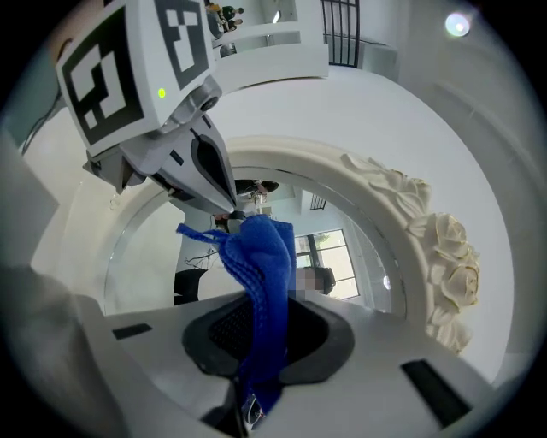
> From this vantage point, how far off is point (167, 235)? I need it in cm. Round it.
~61 cm
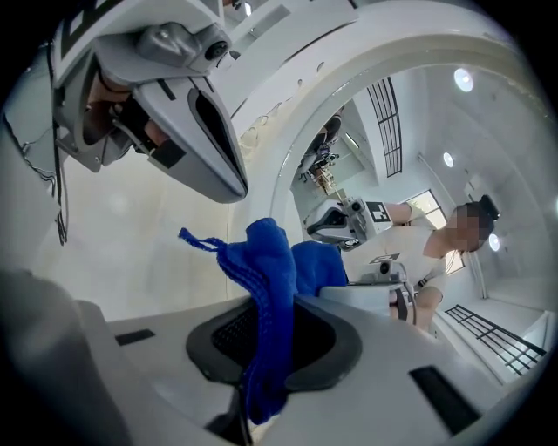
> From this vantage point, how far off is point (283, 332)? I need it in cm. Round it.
~7 cm
